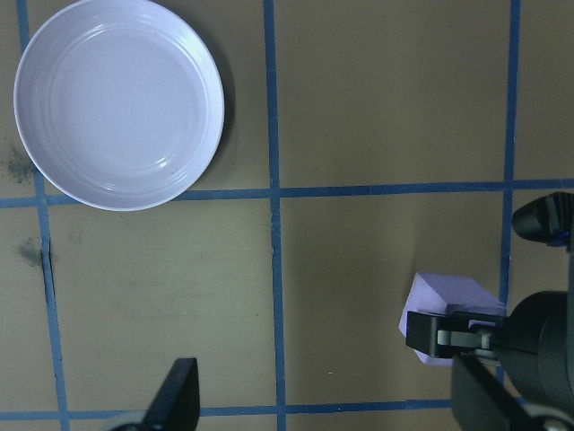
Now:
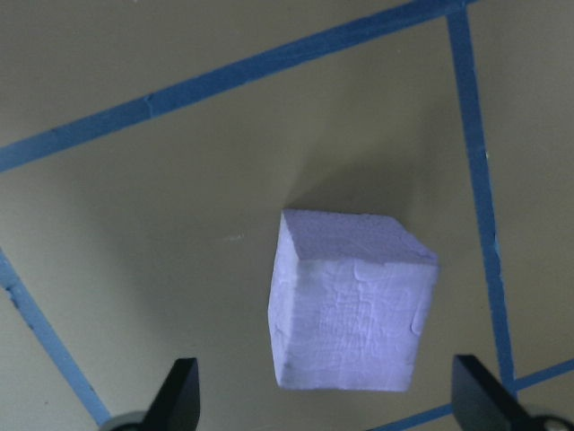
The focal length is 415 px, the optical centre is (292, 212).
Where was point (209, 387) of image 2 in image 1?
[337, 337]
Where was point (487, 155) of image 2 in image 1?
[510, 258]
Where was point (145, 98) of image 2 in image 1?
[370, 186]
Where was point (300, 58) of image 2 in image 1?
[438, 190]
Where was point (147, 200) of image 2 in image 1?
[351, 228]
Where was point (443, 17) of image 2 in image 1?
[501, 192]
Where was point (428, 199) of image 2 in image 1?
[477, 271]
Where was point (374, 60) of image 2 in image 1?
[468, 200]
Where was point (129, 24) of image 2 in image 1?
[376, 157]
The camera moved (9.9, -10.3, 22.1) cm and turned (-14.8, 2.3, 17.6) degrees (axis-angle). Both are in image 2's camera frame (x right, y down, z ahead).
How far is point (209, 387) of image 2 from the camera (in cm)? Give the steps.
Same point in image 1: (337, 337)
Lens distortion: small
Without the rotation = (337, 337) rotated by (14.8, -2.3, -17.6) degrees = (337, 212)
Disparity in y = 212 - 387 = -175 px
Pixels from centre = 212 - 212 = 0 px
Depth = (focal length * move down - pixels from centre * move ahead) / disparity = (415 * (-10.3) - 0 * 22.1) / (-175) = (-4274.5 - 0) / (-175) = -4274.5 / (-175) = 24.4 cm
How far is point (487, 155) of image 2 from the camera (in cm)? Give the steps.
Same point in image 1: (510, 258)
Lens distortion: small
Without the rotation = (510, 258) rotated by (14.8, -2.3, -17.6) degrees = (482, 86)
Disparity in y = 86 - 155 = -69 px
Pixels from centre = 86 - 212 = -126 px
Depth = (focal length * move down - pixels from centre * move ahead) / disparity = (415 * (-10.3) - (-126) * 22.1) / (-69) = (-4274.5 - (-2784.6)) / (-69) = -1489.9 / (-69) = 21.6 cm
